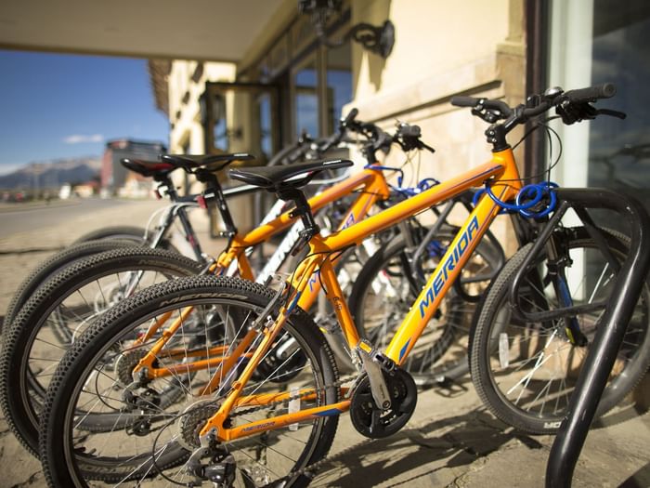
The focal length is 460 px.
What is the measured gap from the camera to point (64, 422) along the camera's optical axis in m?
1.32

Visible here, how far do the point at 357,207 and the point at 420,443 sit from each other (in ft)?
3.89

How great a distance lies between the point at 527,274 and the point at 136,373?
1676 mm

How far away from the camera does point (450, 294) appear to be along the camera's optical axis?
270 centimetres

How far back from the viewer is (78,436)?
1.77 meters

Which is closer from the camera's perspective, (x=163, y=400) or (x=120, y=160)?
(x=163, y=400)

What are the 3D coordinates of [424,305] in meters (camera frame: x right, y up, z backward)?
(0.39, -0.24, -1.78)

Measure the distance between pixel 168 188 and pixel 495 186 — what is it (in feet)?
5.49

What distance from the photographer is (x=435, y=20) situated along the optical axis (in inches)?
126

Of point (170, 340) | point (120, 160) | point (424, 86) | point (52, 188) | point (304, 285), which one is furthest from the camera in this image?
point (52, 188)

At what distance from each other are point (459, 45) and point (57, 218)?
1440 cm

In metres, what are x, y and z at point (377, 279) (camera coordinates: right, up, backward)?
(0.30, -0.20, -2.64)

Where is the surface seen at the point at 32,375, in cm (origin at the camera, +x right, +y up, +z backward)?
(-130, -59, -204)

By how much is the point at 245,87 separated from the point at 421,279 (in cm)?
597

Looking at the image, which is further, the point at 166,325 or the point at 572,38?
the point at 572,38

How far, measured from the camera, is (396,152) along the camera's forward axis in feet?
11.8

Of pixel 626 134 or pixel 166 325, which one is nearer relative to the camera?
pixel 166 325

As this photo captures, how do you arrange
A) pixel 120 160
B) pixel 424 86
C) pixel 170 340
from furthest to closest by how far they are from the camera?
pixel 424 86 > pixel 120 160 > pixel 170 340

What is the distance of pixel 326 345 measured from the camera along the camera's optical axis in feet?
5.30

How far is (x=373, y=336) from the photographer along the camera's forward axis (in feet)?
8.87

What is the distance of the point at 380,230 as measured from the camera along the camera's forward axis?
1750 mm

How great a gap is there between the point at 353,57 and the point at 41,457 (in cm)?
405

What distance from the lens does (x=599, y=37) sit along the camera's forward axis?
2.53 m
